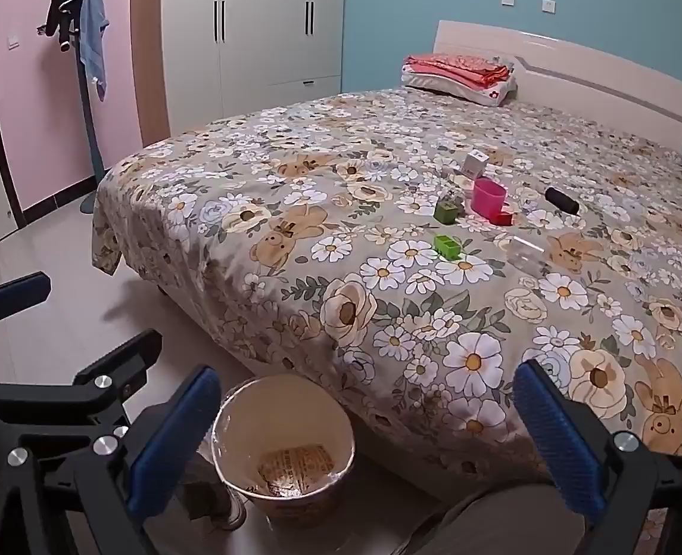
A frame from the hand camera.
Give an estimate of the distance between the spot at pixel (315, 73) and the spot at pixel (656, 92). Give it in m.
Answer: Roughly 2.418 m in a straight line.
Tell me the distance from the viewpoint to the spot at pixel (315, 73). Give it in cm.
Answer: Around 254.1 cm.
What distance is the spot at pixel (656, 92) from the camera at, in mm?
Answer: I'd estimate 1275 mm.
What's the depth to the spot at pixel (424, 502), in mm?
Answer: It's roughly 690 mm from the lens.
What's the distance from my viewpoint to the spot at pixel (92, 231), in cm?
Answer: The camera is 97.9 cm from the spot at pixel (92, 231).
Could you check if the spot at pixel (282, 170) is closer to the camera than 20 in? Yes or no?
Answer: No
